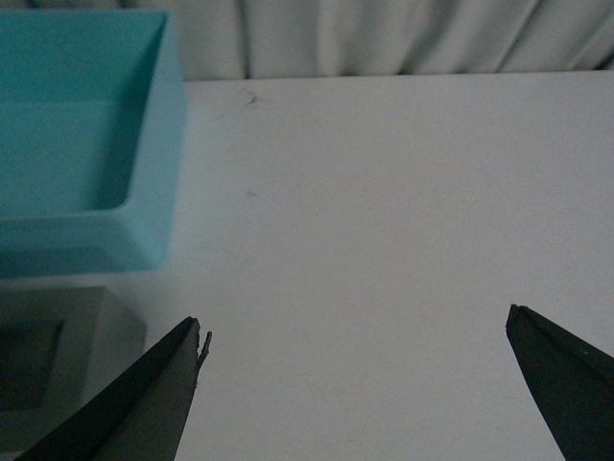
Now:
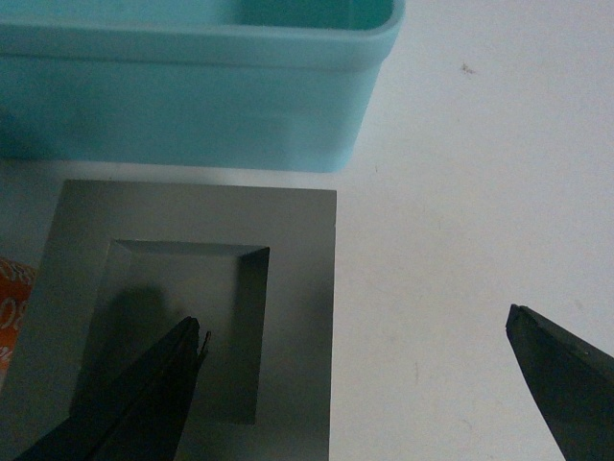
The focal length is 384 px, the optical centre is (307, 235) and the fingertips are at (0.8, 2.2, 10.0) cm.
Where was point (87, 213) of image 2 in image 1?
out of view
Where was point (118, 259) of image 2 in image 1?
out of view
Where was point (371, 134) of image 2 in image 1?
[184, 242]
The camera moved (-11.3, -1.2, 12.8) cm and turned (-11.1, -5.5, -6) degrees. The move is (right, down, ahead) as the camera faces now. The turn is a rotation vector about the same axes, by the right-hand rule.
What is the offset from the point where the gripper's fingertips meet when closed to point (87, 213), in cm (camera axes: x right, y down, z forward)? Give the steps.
In image 1: out of view, so can't triangulate
Estimated depth ≈ 12.5 cm
Right of the camera = (x - centre x) × depth / focal length = (87 - 307) × 12.5 / 384 = -7.2 cm
Down from the camera = (y - centre y) × depth / focal length = (213 - 235) × 12.5 / 384 = -0.7 cm
Offset = (right, down, depth) - fingertips = (-7.2, -0.7, 12.5) - (0.8, 2.2, 10.0) = (-8.0, -2.9, 2.5) cm
Between the fingers? no
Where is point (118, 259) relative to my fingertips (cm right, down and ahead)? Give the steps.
In image 1: out of view, so can't triangulate
Estimated depth ≈ 12.4 cm
Right of the camera = (x - centre x) × depth / focal length = (118 - 307) × 12.4 / 384 = -6.1 cm
Down from the camera = (y - centre y) × depth / focal length = (259 - 235) × 12.4 / 384 = 0.8 cm
Offset = (right, down, depth) - fingertips = (-6.1, 0.8, 12.4) - (0.8, 2.2, 10.0) = (-6.9, -1.4, 2.4) cm
Between the fingers? no
